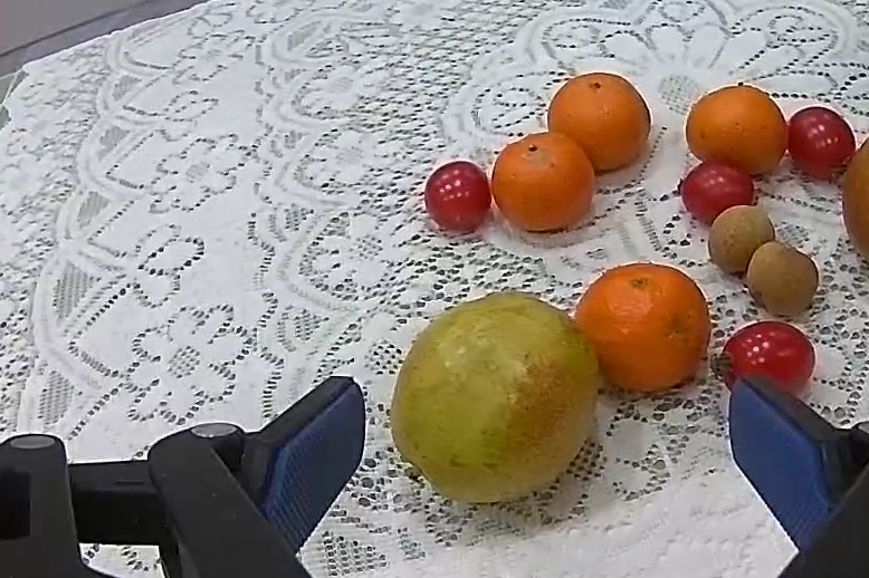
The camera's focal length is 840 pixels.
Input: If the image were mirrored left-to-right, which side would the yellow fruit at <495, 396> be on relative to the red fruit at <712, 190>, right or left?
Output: Right.
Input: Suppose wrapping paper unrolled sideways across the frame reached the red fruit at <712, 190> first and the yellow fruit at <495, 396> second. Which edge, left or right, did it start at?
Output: Right.
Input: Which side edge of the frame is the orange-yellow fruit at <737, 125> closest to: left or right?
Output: Right.
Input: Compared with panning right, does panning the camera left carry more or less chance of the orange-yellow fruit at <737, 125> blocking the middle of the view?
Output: Less.
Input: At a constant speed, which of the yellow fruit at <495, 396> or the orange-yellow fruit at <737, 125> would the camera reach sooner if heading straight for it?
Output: The yellow fruit.
